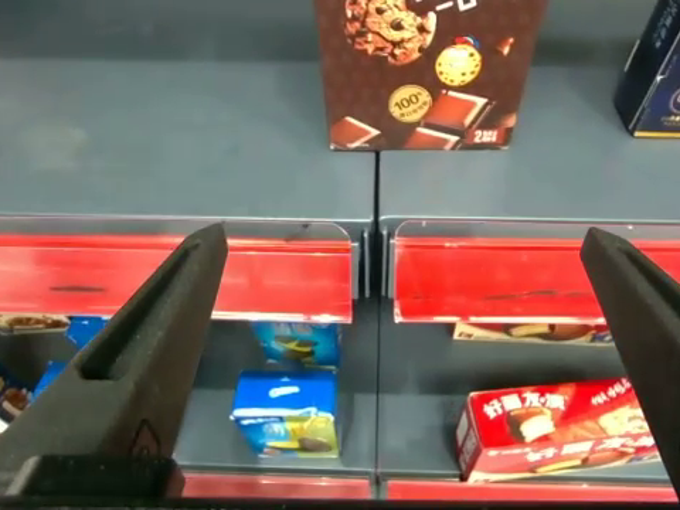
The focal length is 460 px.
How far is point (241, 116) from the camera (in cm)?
25.7
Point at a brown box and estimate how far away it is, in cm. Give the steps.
Position in the image: (425, 58)
Edge pixels: (323, 75), (527, 75)
Span in pixels = 527 - 323 = 204 px
True span ≈ 9.2 cm
Distance = focal length · true span / span in pixels = 460 · 9.2 / 204 = 20.7 cm
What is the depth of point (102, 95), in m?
0.272
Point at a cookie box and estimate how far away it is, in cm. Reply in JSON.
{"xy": [536, 431], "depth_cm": 44.6}
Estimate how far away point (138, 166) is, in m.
0.233
